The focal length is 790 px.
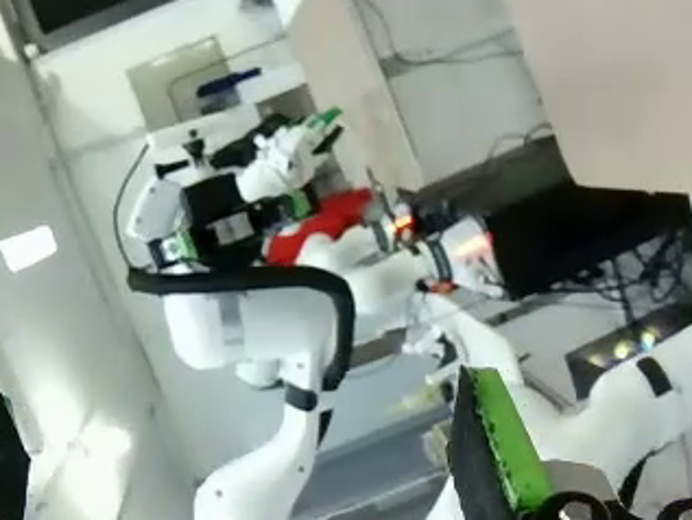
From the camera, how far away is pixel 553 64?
92.6 centimetres

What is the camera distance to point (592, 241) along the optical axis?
208.5 cm

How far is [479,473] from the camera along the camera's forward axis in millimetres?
124

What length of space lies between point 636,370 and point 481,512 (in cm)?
84.1

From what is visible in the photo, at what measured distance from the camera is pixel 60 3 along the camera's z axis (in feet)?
13.566

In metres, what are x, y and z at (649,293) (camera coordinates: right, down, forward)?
(0.996, 0.118, 2.478)

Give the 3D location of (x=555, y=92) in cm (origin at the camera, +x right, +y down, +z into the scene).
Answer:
(26.7, -20.3, 96.0)

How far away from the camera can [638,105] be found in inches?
30.33

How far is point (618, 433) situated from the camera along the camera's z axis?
85.3 centimetres

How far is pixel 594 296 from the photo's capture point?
2.676 m

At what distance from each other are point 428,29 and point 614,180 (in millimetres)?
1849

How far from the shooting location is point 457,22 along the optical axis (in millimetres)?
2629

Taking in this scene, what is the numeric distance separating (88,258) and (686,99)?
169.59 inches

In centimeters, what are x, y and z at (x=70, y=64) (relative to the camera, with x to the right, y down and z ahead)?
(-155.7, -112.1, 425.5)

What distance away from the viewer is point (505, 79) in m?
2.699
